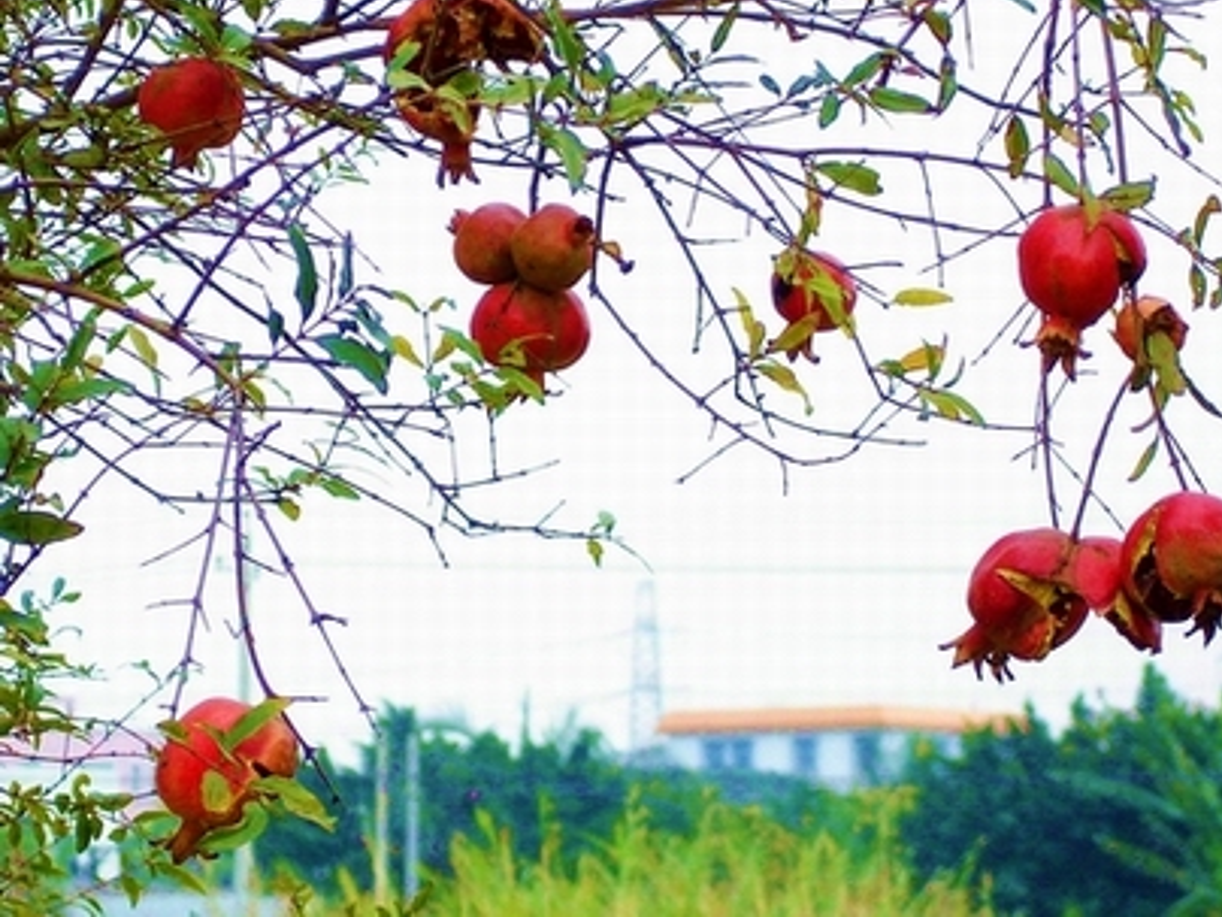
Q1. What size is the ripe pomegranate at pixel column 219, row 770 along its longest edge?
A1. approximately 0.09 metres

Q2. At what distance from the camera does the ripe pomegranate at pixel column 219, row 770 appear?
A2. approximately 2.00 metres

Q3. What's the distance from my viewpoint to the green leaf at pixel column 303, row 270?
A3. approximately 2.16 metres

Q4. how long is the green leaf at pixel column 303, row 270 actually, not in the image
A4. approximately 0.05 metres

